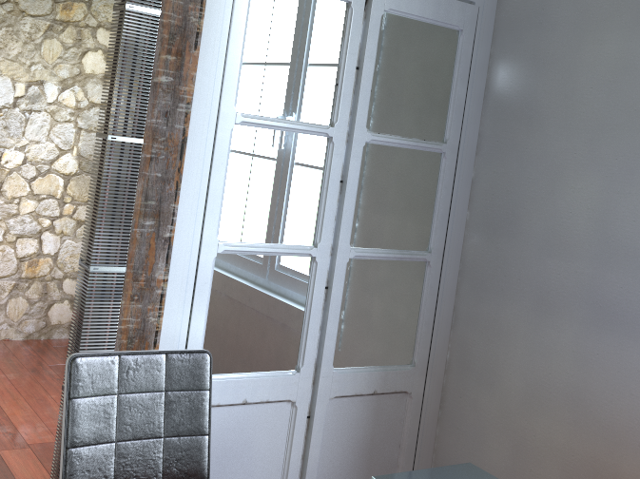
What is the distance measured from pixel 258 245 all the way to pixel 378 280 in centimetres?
56

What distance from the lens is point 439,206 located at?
3.32 metres

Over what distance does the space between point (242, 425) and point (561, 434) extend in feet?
3.63

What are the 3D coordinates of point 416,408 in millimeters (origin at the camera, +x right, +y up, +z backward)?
(378, -661, -3437)

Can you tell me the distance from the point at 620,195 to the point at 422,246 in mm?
790

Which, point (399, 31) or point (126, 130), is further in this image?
point (399, 31)

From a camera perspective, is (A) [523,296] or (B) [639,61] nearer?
(B) [639,61]

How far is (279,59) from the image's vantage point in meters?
2.80

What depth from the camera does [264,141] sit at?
2.83 m

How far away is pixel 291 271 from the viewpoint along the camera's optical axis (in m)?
2.99

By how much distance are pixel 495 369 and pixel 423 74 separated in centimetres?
115

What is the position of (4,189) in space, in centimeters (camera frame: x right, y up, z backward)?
(-198, 31, -524)

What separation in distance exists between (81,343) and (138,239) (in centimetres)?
35

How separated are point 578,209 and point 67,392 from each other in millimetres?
1806

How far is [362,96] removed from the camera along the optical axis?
3013 millimetres

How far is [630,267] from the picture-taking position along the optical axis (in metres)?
2.81

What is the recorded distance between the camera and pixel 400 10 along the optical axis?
9.97 ft

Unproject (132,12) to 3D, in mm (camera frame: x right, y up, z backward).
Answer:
(-563, 678, -2458)

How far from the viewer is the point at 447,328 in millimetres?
3463

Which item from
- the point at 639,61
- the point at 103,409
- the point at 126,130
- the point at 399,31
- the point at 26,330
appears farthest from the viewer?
the point at 26,330

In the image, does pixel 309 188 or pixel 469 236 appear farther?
pixel 469 236

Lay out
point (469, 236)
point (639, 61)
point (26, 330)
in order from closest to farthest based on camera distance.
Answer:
point (639, 61)
point (469, 236)
point (26, 330)

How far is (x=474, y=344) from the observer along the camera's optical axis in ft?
11.1
